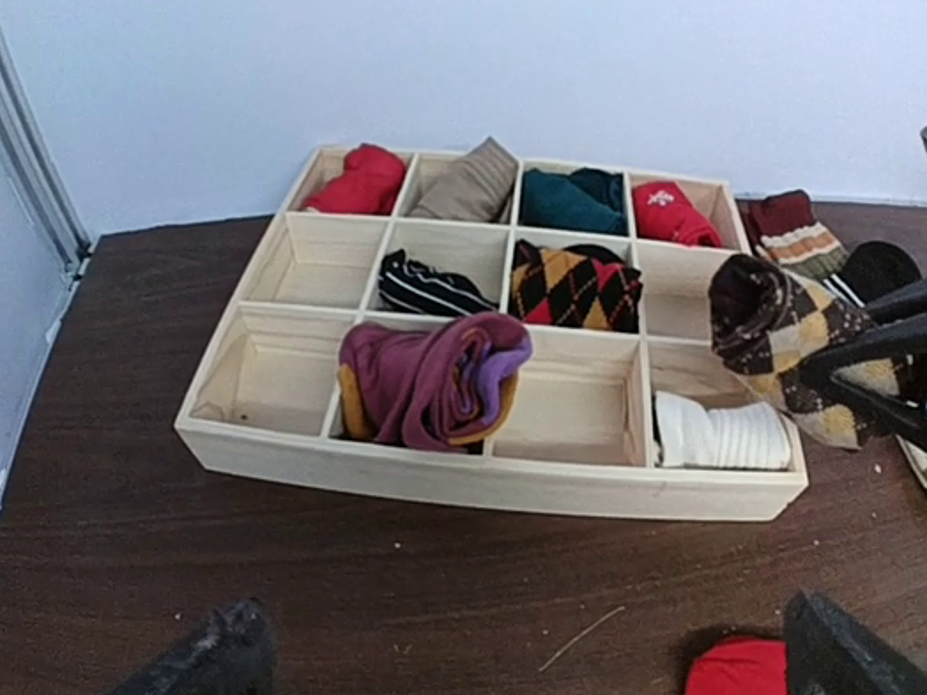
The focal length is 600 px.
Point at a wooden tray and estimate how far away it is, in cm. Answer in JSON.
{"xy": [474, 483], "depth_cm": 29.6}
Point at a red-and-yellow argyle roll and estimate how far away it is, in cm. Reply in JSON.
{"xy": [574, 282], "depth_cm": 36.1}
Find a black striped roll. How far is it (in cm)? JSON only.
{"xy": [432, 282], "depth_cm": 36.8}
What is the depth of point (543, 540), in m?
0.310
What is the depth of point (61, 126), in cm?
37.7
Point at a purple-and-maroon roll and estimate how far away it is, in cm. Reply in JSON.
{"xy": [432, 381], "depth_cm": 27.3}
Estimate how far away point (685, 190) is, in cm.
46.0
